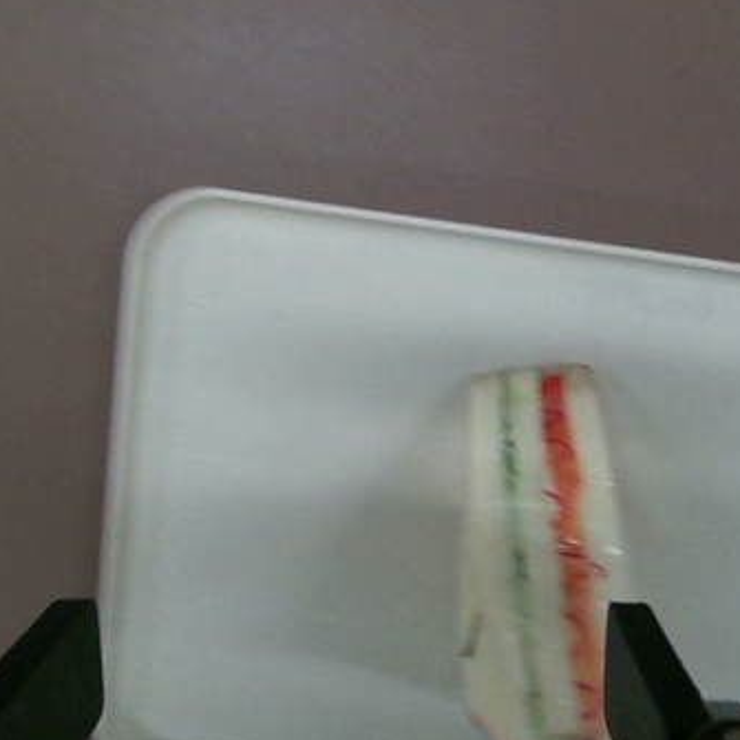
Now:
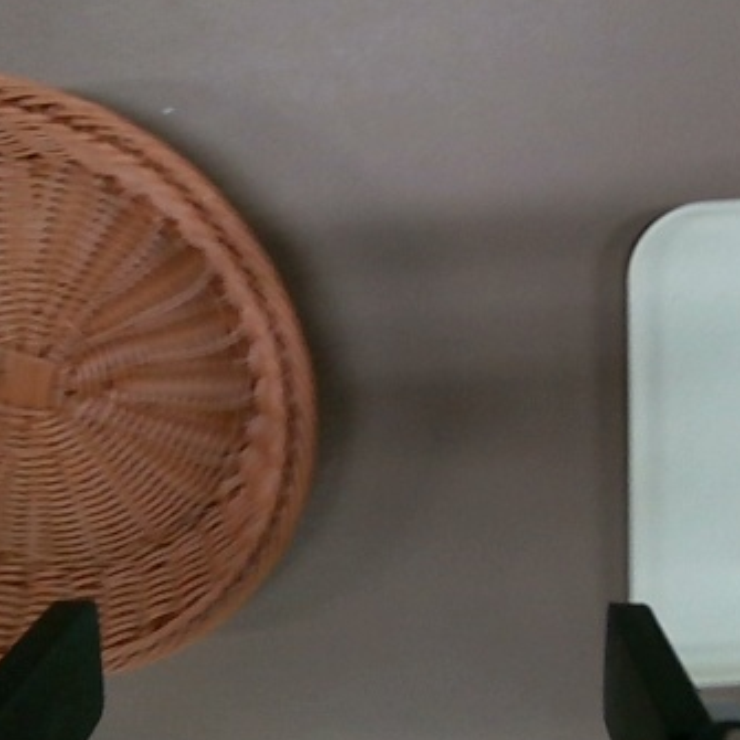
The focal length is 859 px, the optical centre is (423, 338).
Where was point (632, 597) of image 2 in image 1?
[109, 668]
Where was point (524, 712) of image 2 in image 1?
out of view
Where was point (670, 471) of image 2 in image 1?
[167, 518]
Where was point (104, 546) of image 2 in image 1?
out of view
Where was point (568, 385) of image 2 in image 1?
[57, 386]
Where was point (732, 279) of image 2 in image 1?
[259, 294]
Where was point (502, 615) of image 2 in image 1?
out of view
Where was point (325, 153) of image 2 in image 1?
out of view
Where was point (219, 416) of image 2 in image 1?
out of view
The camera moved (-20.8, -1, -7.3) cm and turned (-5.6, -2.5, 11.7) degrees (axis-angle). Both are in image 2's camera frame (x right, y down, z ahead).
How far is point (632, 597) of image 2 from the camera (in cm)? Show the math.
Same point in image 1: (109, 668)
Lens distortion: small
With the camera's turn undone = (109, 668) rotated by (5.6, 2.5, -11.7) degrees = (222, 621)
Parallax in x = 222 - 632 = -410 px
Pixels from centre = 222 - 423 = -201 px
Depth = (focal length × move right - pixels from centre × move ahead) / parallax = (859 × (-20.8) - (-201) × (-7.3)) / (-410) = (-17867.2 - 1467.3) / (-410) = -19334.5 / (-410) = 47.2 cm
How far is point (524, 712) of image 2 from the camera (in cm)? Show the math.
Same point in image 1: out of view, so can't triangulate
Estimated depth ≈ 49.3 cm
